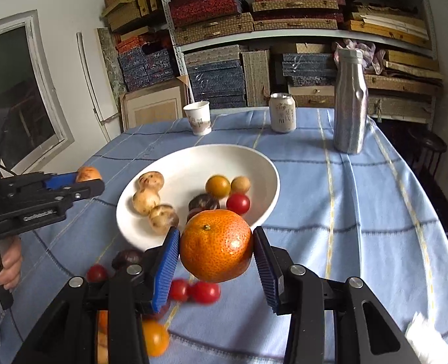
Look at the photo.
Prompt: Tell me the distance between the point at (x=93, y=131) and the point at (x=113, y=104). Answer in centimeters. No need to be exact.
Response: Just about 31 centimeters.

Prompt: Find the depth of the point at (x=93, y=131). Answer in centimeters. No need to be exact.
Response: 132 centimeters from the camera.

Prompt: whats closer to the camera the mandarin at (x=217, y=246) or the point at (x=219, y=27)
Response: The mandarin at (x=217, y=246) is in front.

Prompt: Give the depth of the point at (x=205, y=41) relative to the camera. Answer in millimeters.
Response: I'd say 1100 millimeters.

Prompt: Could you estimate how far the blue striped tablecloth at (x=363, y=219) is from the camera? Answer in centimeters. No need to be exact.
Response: Looks like 23 centimeters.

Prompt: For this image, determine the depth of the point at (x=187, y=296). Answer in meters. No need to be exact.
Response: It's roughly 0.18 meters from the lens.

